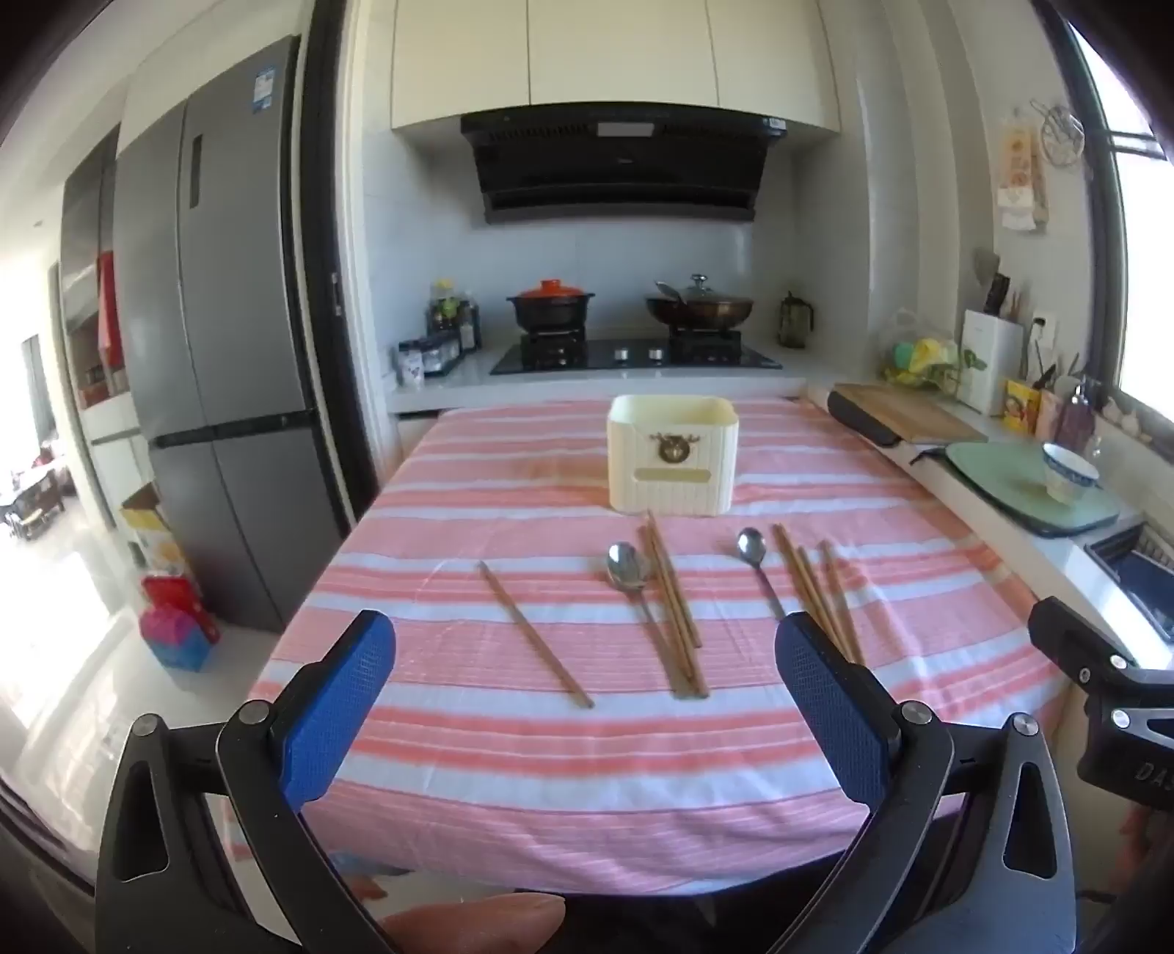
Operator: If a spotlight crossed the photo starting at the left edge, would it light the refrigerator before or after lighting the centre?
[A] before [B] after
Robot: A
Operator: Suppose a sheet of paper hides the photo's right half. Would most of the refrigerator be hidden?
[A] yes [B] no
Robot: B
